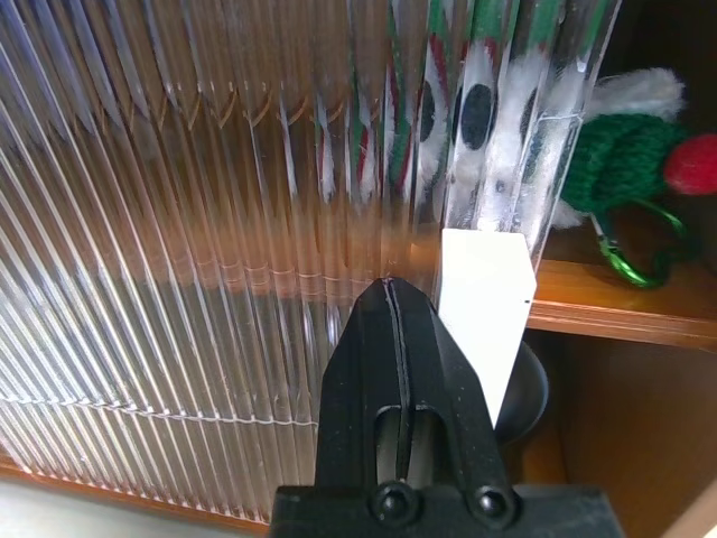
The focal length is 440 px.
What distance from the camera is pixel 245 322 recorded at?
0.153 meters

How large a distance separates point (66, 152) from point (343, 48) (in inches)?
3.45

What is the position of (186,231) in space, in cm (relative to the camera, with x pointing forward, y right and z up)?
(13.3, -5.1, 1.0)

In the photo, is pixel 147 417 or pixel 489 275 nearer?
pixel 489 275

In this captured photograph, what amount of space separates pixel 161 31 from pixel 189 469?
0.216 meters

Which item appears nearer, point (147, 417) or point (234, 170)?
point (234, 170)

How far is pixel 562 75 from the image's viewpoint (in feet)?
0.288

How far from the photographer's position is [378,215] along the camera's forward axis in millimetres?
113

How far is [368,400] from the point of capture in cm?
7.0

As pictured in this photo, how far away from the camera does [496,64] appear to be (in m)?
0.089

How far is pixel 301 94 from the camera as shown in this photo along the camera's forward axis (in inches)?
4.08

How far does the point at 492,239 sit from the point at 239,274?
3.02 inches

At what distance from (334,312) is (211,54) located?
78 mm

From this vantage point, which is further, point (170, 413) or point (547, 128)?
point (170, 413)

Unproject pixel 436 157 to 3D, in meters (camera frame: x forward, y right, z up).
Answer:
(0.101, 0.019, 0.025)

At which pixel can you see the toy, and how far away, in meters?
(539,147), 0.096 meters

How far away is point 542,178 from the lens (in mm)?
100

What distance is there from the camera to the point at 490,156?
99mm
